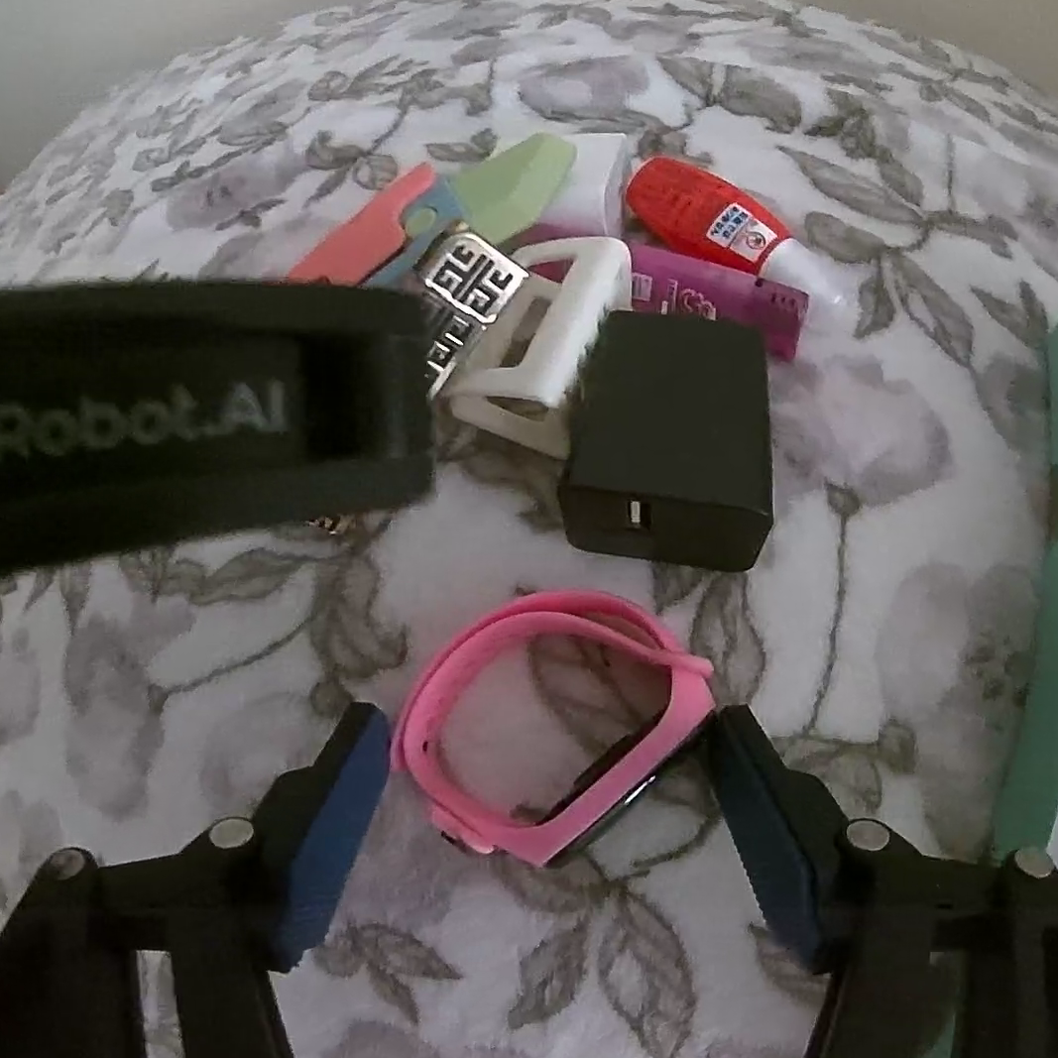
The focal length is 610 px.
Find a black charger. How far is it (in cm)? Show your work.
Pixel: (670, 447)
Opposite edges: (569, 423), (772, 453)
Size in the image = sqrt((772 - 569)**2 + (453 - 423)**2) = 205 px
Real size ~ 4.1 cm
Depth = focal length * real size / size in the image = 610 * 4.1 / 205 = 12.2 cm
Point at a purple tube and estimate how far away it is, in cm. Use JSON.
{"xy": [711, 299], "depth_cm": 14.6}
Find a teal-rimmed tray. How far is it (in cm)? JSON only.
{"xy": [1046, 646], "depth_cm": 10.5}
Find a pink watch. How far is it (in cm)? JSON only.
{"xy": [590, 617], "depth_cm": 12.7}
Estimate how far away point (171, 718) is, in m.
0.143
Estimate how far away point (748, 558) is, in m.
0.126
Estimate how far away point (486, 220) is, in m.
0.146
